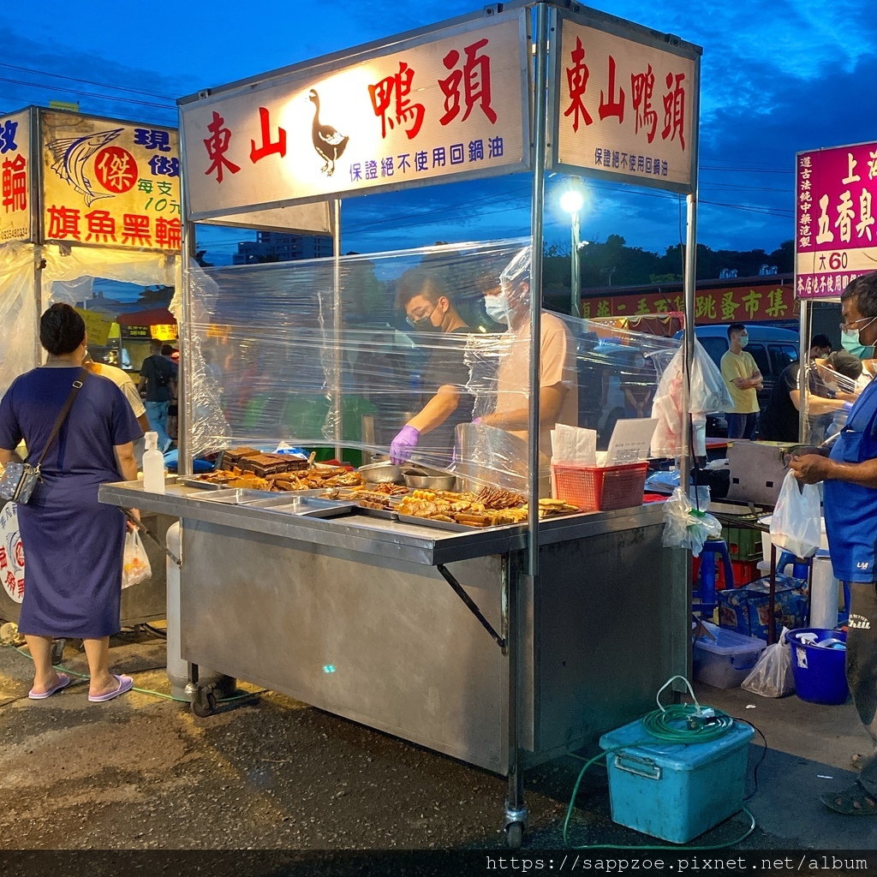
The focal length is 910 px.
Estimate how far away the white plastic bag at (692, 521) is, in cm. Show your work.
Endpoints: (671, 495), (719, 537)
Real size ≈ 25.1 cm
Size in pixels = sqrt((719 - 671)^2 + (537 - 495)^2) = 64 px
Distance = focal length * real size / size in pixels = 910 * 25.1 / 64 = 356.9 cm
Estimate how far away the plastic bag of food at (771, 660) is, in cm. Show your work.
Endpoints: (787, 628), (746, 690)
Real size ≈ 37.4 cm
Size in pixels = sqrt((787 - 746)^2 + (690 - 628)^2) = 74 px
Distance = focal length * real size / size in pixels = 910 * 37.4 / 74 = 459.9 cm
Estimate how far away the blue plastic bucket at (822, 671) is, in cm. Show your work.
Endpoints: (819, 628), (819, 704)
Real size ≈ 36.6 cm
Size in pixels = 704 - 628 = 76 px
Distance = focal length * real size / size in pixels = 910 * 36.6 / 76 = 438.2 cm
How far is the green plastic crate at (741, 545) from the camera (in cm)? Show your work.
Endpoints: (721, 535), (761, 535)
Real size ≈ 24.8 cm
Size in pixels = 761 - 721 = 40 px
Distance = focal length * real size / size in pixels = 910 * 24.8 / 40 = 564.2 cm
